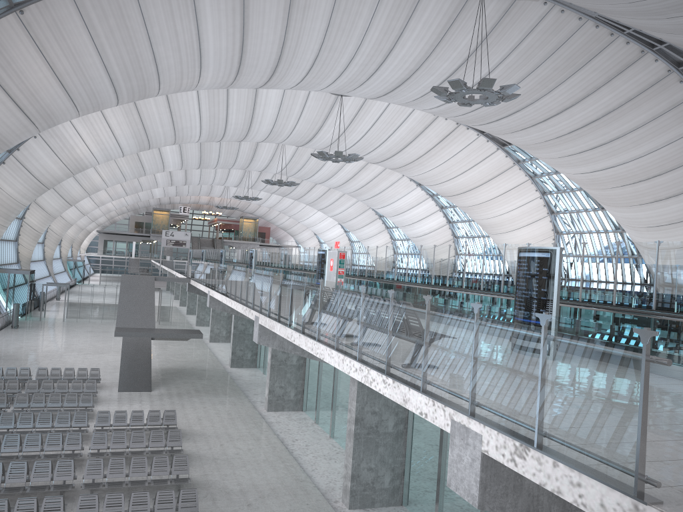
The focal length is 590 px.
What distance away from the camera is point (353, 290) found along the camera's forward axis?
8.59 m

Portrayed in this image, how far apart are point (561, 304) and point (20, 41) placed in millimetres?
23135

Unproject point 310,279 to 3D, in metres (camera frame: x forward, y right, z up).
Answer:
(10.70, -0.56, -0.42)

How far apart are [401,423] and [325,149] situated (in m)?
41.3

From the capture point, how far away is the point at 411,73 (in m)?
32.8

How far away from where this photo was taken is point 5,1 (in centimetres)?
2196

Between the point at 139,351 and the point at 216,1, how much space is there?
1711 cm

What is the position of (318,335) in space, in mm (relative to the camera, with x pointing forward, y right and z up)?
(10020, -390, -1339)

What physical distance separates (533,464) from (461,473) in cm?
110

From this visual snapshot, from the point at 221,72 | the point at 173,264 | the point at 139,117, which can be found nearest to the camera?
the point at 221,72

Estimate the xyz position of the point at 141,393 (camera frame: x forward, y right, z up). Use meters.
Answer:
(26.36, -8.90, -6.11)

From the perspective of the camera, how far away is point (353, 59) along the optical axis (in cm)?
3116

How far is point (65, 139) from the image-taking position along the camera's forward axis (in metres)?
41.8

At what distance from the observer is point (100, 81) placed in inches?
1081

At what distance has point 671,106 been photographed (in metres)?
33.8

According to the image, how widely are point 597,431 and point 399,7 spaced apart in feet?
89.0

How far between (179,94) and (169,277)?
53.7 feet

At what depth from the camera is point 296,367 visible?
83.3 ft

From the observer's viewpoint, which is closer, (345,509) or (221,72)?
(345,509)

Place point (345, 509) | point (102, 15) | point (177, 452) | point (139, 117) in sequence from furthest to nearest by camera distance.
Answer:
point (139, 117)
point (102, 15)
point (177, 452)
point (345, 509)

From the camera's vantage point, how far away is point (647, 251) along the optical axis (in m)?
11.4

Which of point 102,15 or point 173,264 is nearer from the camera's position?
point 102,15

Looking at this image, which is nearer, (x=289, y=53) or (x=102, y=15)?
(x=102, y=15)
